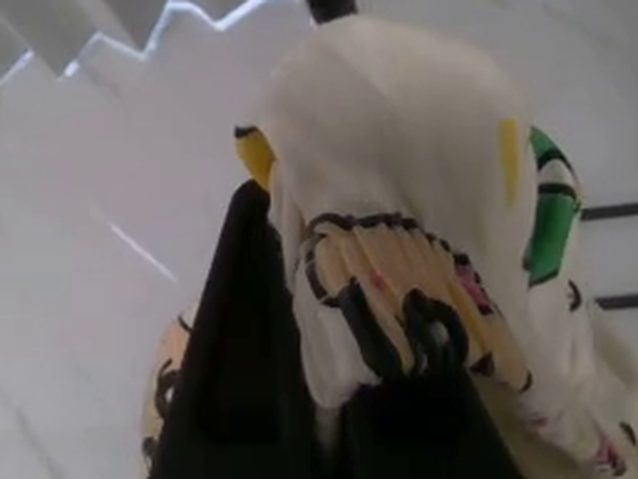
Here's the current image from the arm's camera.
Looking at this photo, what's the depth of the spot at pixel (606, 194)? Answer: approximately 122.9 centimeters
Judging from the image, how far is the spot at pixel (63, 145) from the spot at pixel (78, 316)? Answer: approximately 34.2 centimeters
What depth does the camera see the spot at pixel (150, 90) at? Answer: approximately 146.5 centimeters
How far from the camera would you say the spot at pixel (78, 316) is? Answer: approximately 132.7 centimeters
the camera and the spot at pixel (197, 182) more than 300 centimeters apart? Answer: nope
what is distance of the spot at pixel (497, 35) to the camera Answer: approximately 135.8 centimeters
